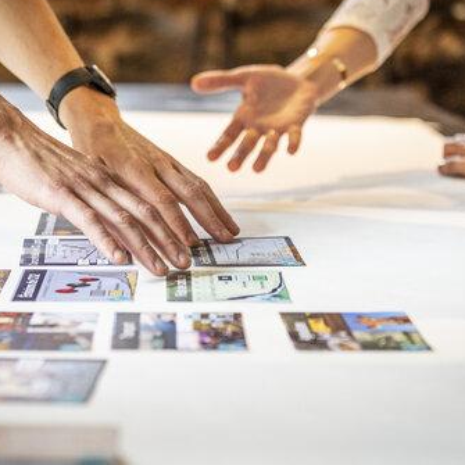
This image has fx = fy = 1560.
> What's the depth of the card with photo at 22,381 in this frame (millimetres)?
1045 millimetres
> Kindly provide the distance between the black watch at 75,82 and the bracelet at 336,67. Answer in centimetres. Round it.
34 centimetres
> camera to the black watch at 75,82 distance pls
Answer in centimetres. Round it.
150 centimetres
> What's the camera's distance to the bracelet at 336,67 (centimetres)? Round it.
171 centimetres
